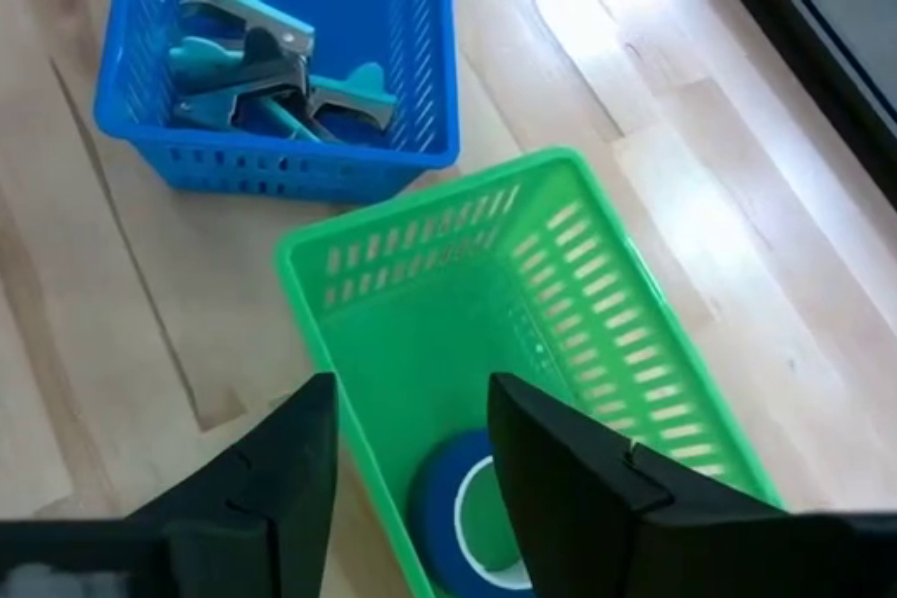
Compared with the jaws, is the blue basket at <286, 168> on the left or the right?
left

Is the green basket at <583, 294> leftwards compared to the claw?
No

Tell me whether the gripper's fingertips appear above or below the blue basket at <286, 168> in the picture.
The gripper's fingertips appear below the blue basket at <286, 168> in the picture.

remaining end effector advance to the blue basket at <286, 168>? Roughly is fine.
Still 11 centimeters.

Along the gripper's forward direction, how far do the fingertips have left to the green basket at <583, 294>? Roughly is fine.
I'd say 10 centimeters.

